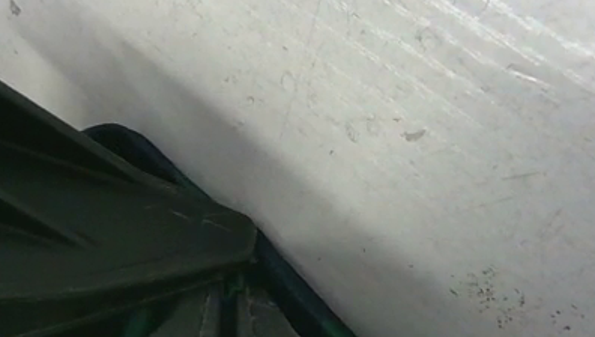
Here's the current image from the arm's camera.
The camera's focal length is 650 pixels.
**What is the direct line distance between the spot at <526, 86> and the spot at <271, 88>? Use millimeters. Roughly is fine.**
Approximately 47 mm

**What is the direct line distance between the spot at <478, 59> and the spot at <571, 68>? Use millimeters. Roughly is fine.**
Approximately 13 mm

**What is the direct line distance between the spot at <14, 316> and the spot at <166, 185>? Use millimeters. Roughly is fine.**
Approximately 44 mm

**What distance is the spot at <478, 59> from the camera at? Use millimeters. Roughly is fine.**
Approximately 95 mm

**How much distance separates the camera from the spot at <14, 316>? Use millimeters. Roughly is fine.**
Approximately 104 mm

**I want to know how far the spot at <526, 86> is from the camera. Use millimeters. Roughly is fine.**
Approximately 92 mm

